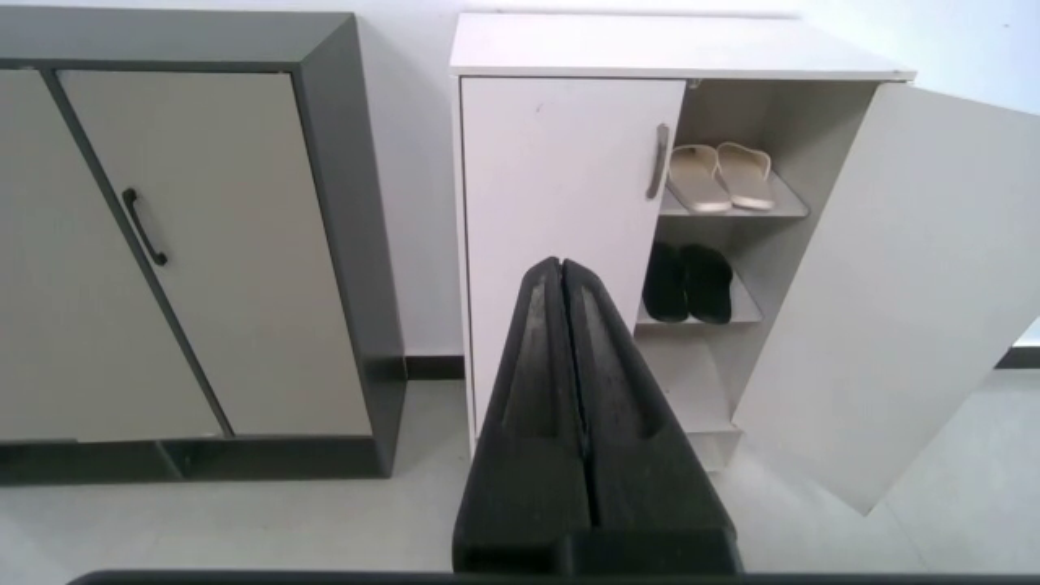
If the handle is going to bump into the black slipper by moving sideways, it has to move which way in the picture, left or right?
A) right
B) left
A)
With a horizontal ruler's zero at the left edge of the photo, which has the larger reading, the black slipper or the handle?
A) the handle
B) the black slipper
B)
